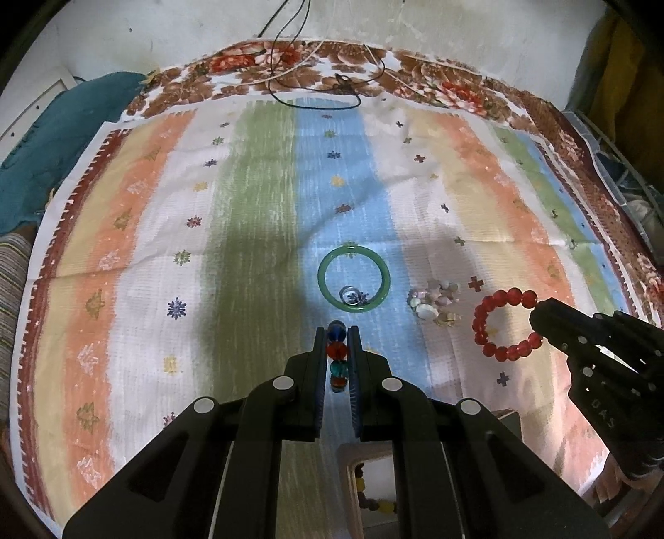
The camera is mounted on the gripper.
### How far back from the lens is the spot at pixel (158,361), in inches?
7.5 in.

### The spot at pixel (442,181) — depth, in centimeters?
34.8 cm.

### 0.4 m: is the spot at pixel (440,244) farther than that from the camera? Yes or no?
No.

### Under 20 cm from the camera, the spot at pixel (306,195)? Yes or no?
No.

